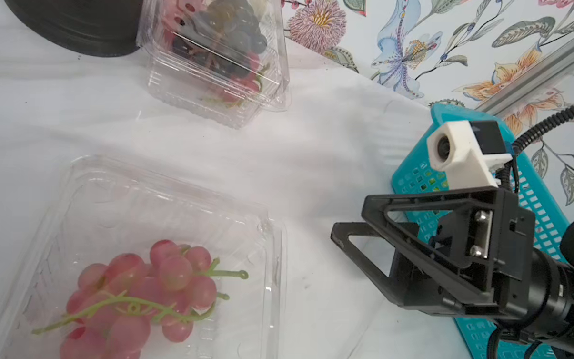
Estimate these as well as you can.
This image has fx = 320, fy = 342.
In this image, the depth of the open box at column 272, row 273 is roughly 0.270 m.
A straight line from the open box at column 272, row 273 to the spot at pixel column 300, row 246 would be 0.043 m long.
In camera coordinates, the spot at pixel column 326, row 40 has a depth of 0.511 m.
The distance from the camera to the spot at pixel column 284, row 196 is 0.322 m.
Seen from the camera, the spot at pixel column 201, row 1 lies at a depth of 0.273 m.
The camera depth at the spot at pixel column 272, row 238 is 0.288 m.
